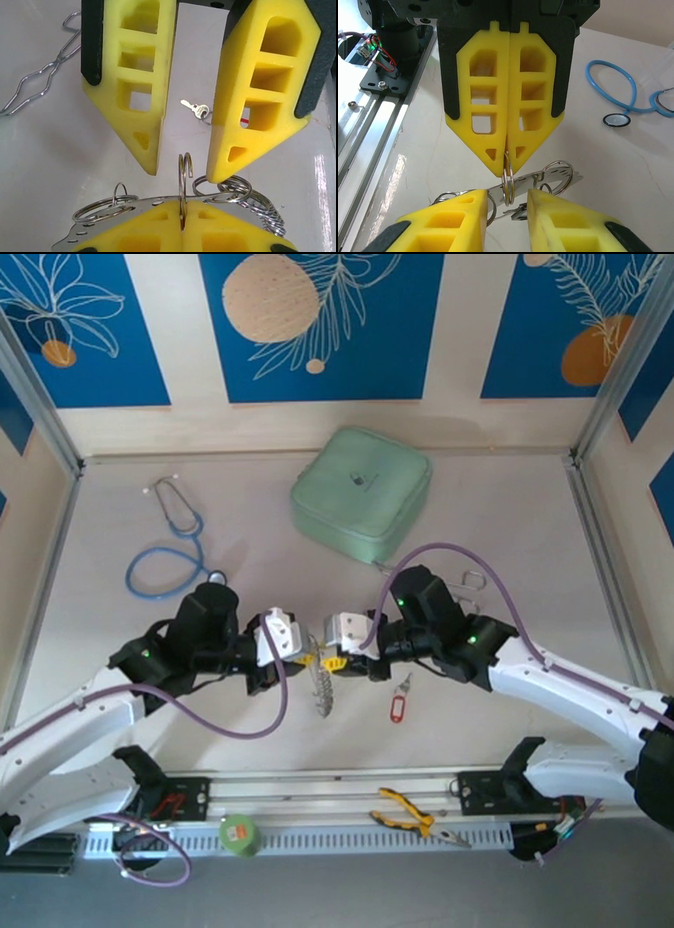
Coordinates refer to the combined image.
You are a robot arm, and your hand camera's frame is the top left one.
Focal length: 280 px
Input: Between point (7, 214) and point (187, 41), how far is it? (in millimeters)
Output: I get 299mm.
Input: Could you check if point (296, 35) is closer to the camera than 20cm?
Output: Yes
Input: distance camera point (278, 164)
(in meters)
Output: 0.281m from the camera.
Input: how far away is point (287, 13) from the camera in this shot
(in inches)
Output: About 2.8in.
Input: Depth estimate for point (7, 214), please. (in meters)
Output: Approximately 0.297m.
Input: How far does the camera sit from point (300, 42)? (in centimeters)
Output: It's about 7.5cm away.
